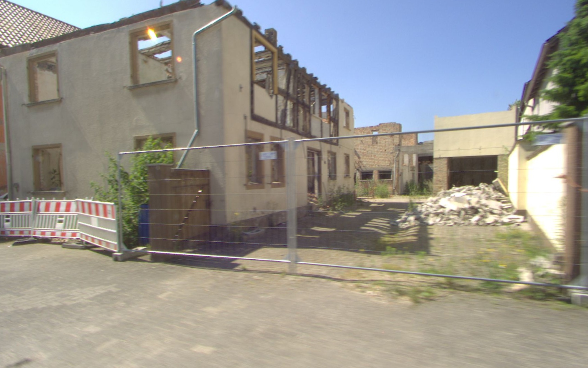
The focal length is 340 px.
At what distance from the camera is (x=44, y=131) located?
978cm

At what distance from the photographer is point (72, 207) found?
8.32m

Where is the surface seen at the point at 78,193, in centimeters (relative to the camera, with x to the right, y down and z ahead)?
(-611, 26, 936)

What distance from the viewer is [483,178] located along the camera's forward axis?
26410 millimetres

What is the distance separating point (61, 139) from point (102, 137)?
172cm

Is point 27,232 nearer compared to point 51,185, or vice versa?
point 27,232

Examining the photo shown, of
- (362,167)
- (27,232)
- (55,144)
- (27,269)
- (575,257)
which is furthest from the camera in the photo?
(362,167)

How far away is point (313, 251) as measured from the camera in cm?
681

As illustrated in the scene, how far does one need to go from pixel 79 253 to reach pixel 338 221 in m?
7.79

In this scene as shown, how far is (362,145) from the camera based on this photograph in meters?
31.2

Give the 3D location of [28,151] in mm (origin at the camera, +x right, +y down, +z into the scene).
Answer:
(-8134, -951, 10078)

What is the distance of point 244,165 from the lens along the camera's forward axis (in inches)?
330

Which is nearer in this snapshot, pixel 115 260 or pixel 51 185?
pixel 115 260

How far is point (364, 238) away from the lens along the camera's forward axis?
851 cm

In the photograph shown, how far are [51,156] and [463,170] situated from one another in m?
26.7

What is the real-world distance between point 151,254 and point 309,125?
861cm

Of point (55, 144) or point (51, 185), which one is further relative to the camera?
point (51, 185)

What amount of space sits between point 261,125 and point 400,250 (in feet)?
15.9

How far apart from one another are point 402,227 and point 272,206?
422cm

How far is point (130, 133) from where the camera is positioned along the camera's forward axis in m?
8.62

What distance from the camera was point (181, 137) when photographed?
26.4 feet

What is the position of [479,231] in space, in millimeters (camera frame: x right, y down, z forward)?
(4806, 1203, 8965)

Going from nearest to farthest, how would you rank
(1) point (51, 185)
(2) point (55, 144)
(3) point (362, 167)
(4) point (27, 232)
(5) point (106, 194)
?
(5) point (106, 194), (4) point (27, 232), (2) point (55, 144), (1) point (51, 185), (3) point (362, 167)
